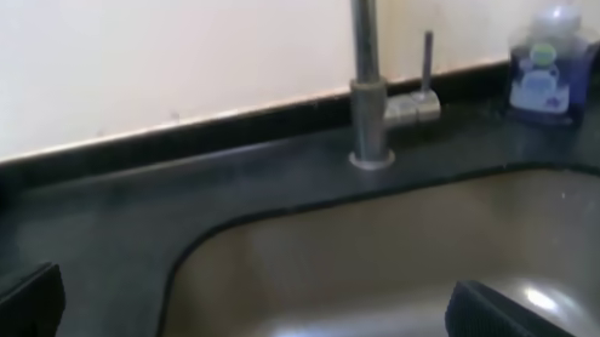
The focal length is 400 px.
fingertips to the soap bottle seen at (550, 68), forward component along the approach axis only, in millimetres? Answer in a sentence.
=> Moving straight along its axis, the tool tip reaches the level of the soap bottle seen at (550, 68) after 313 mm.
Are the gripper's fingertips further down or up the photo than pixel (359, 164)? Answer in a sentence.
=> In the photo, the gripper's fingertips appear further down.
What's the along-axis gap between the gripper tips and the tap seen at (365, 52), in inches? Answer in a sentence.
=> Depth-wise, along the approach, the tap seen at (365, 52) lies in front of the fingers by 11.6 in.
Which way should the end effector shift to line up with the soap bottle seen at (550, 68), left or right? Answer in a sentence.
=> The soap bottle seen at (550, 68) is positioned to the gripper's right.
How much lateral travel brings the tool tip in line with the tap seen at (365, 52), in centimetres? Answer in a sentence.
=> Measured sideways from the fingers, the position of the tap seen at (365, 52) is 8.0 cm right.
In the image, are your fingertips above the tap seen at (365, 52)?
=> No.
